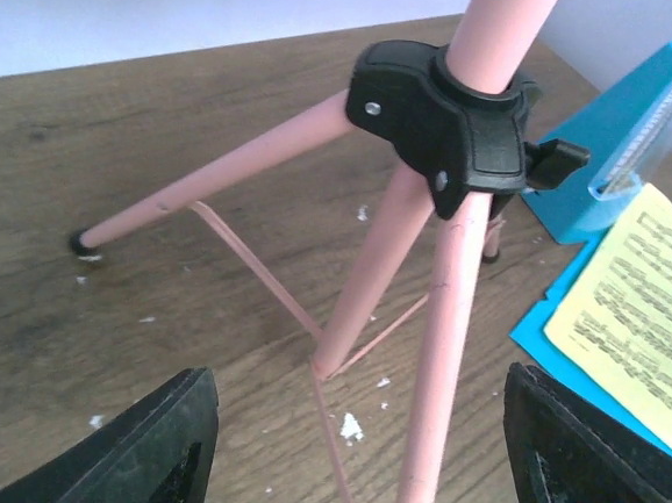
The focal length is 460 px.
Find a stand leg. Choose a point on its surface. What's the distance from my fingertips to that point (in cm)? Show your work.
Where the fingertips would meet: pixel (360, 393), depth ≈ 9.5 cm
Stand leg: pixel (460, 235), depth ≈ 13.4 cm
Forward = object depth − fingertip depth = 13.4 − 9.5 = 3.9 cm
Right of the fingertips ≈ 3.0 cm
Down from the fingertips ≈ -3.3 cm
Total distance = √(forward² + right² + down²) = √(3.9² + 3.0² + (-3.3)²) = 5.9 cm
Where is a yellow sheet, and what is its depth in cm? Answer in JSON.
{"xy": [641, 317], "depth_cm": 44.5}
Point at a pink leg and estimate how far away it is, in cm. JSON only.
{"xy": [323, 122], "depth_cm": 16.9}
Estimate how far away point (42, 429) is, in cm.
27.9
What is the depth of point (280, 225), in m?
0.413
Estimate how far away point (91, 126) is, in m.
0.429
